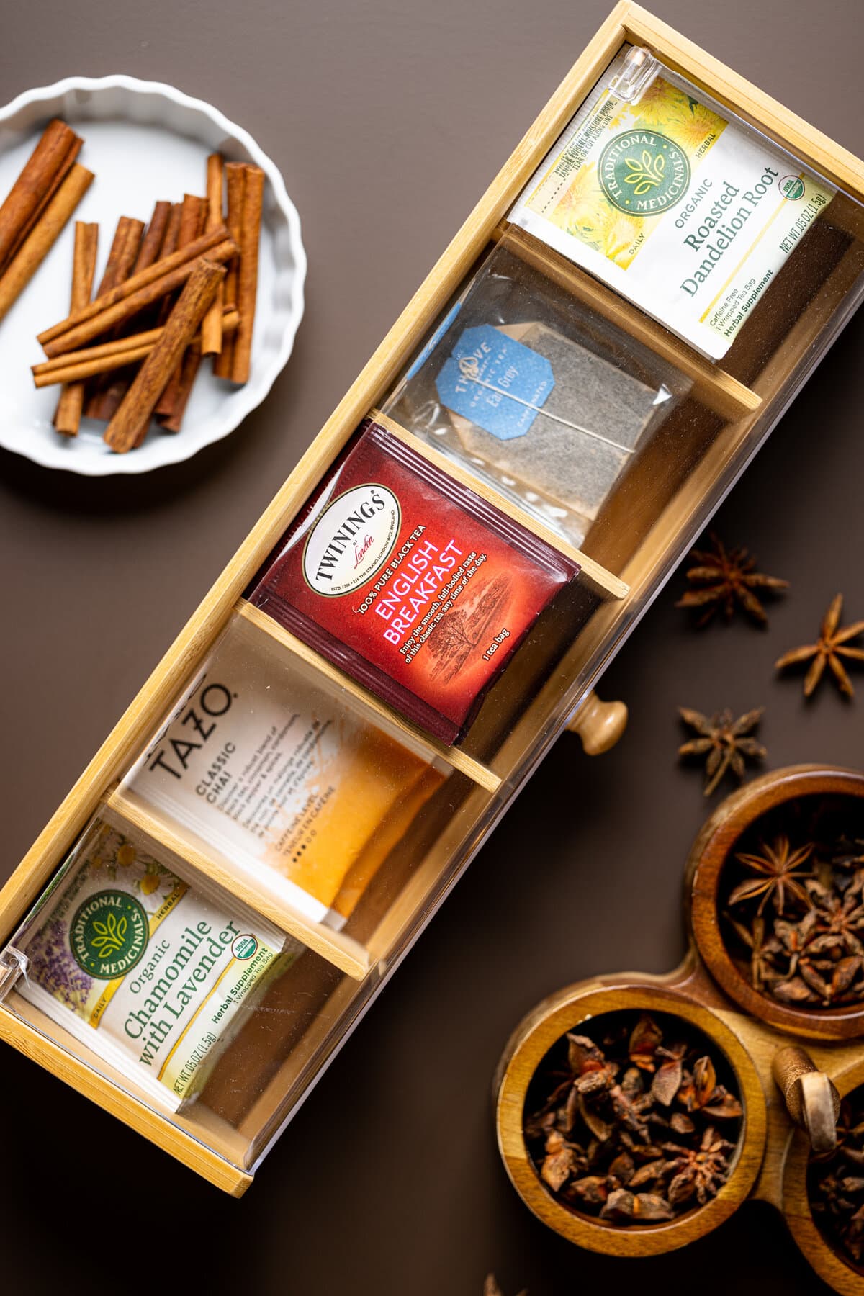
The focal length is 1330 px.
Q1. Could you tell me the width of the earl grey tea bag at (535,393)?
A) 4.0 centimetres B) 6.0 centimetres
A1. B

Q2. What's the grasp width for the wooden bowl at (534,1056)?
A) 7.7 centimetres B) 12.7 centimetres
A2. A

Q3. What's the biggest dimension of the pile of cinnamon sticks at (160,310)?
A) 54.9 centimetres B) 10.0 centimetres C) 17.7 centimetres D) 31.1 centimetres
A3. B

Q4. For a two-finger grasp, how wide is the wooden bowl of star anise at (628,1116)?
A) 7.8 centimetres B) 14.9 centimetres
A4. A

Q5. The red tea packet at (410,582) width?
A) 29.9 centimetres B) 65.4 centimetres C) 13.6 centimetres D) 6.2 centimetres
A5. D

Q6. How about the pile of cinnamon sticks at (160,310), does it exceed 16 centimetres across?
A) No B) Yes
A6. A

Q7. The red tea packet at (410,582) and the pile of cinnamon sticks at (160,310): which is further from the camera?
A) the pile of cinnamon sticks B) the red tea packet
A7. A

